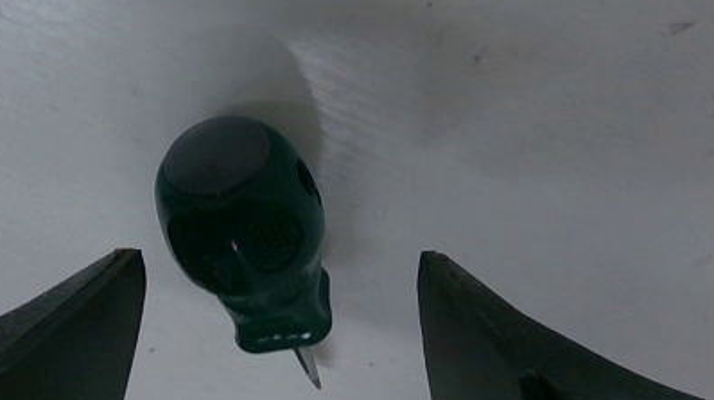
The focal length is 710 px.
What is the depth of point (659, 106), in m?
0.157
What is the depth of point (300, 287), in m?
0.157
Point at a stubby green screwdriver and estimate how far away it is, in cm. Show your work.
Pixel: (244, 226)
Edge pixels: (197, 284), (324, 221)
Apparent span = sqrt((324 - 197)^2 + (284 - 221)^2) = 142 px
True span: about 2.9 cm
Depth = focal length * true span / apparent span = 710 * 2.9 / 142 = 14.5 cm
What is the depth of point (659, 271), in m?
0.189
